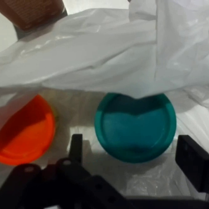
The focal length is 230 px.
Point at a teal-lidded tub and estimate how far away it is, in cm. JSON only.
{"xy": [136, 128], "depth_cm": 16.9}
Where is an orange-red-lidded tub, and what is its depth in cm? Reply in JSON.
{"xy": [29, 141], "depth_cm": 17.9}
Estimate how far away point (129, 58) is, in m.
0.126
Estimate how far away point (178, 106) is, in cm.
18.8
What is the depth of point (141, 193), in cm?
19.7
